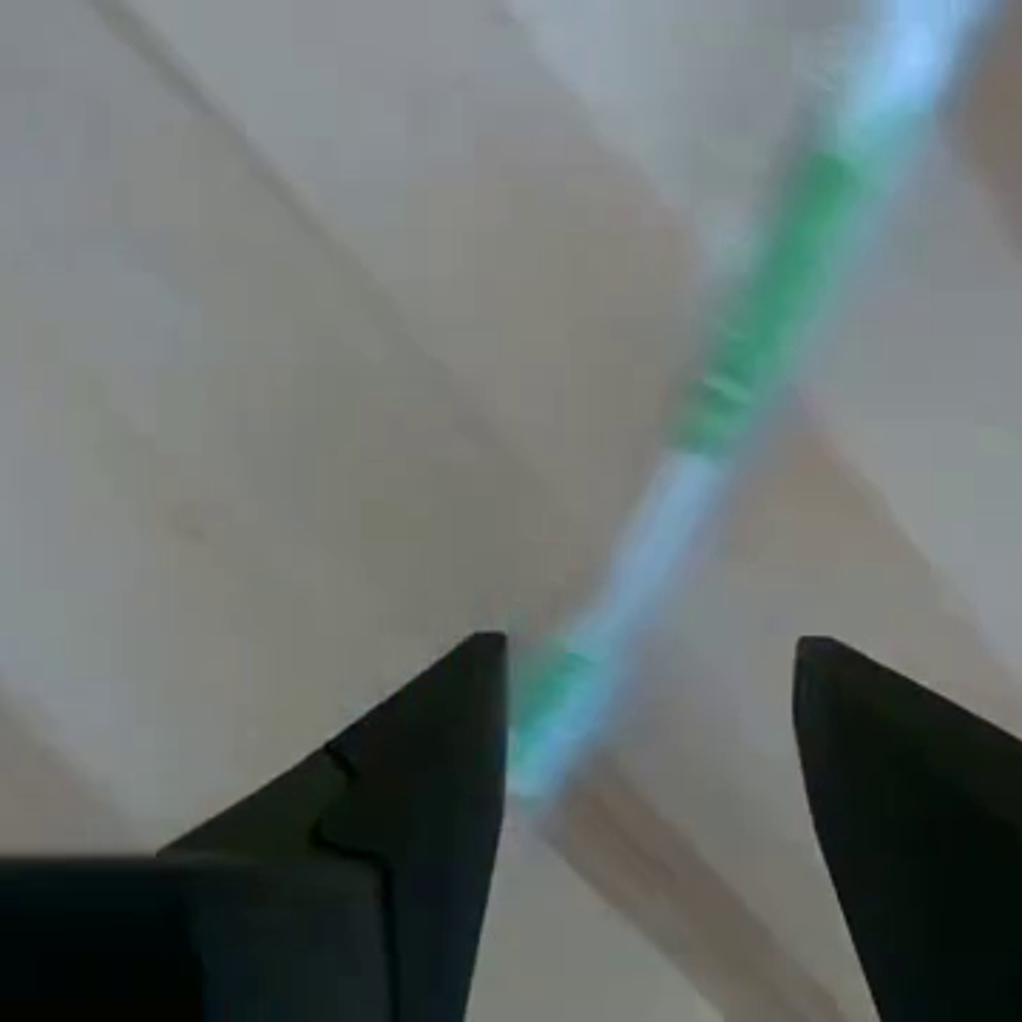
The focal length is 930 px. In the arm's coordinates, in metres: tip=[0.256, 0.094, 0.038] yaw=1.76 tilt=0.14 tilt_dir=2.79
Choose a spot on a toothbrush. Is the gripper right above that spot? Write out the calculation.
Toothbrush: at (901, 69)
Going straight down, the gripper lands at: (604, 549)
Offset right in the image ≈ 0.045 m
Offset up in the image ≈ 0.077 m
Image right, in the arm's axes = (cos(yaw), sin(yaw)) = (cos(1.76), sin(1.76)) = (-0.188, 0.982)
Image up, in the arm's axes = (-sin(yaw), cos(yaw)) = (-0.982, -0.188)
Move = offset right × image right + offset up × image up = 0.045 × (-0.188, 0.982) + 0.077 × (-0.982, -0.188) = (-0.084, 0.030) m
New position = tip + move = (0.256, 0.094) + (-0.084, 0.030) = (0.172, 0.124) m
Distance to move = √((-0.084)² + 0.030²) = 0.089 m
Lined up (within 0.02 m)? 0.089 ≥ 0.02, so no
